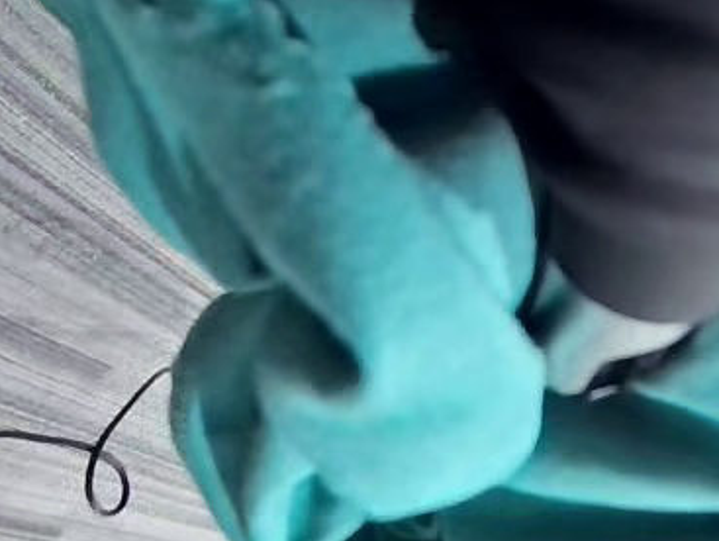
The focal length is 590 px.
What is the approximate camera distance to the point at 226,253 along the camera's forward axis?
7.3cm

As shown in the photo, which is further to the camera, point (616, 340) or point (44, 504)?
point (44, 504)

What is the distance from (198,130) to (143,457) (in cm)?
94.3

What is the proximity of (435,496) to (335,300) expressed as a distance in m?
0.037

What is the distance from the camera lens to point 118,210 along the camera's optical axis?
77.3 centimetres

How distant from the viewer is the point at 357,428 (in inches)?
2.94

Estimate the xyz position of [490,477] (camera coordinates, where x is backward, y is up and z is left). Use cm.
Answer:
(-8.2, -2.9, -1.8)

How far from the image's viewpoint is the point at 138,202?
0.086 meters

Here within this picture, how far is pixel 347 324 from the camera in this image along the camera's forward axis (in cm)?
6.4

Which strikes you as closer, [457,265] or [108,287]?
[457,265]

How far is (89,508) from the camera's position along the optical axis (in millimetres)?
886

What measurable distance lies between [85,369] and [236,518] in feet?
2.580

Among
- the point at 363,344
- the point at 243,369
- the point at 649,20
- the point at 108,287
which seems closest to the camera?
the point at 649,20

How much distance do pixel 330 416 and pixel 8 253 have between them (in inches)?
29.21

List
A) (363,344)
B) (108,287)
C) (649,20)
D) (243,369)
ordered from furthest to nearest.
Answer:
(108,287) → (243,369) → (363,344) → (649,20)

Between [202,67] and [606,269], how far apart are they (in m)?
0.045

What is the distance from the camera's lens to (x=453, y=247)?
0.198 ft

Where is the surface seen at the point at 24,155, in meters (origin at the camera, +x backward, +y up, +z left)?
(-0.690, 0.123, 0.348)

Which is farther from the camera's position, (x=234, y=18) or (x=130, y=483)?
(x=130, y=483)

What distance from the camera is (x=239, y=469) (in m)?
0.096

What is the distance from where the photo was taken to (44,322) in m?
0.765

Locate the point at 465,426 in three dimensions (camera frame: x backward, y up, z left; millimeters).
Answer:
(-77, -20, -14)
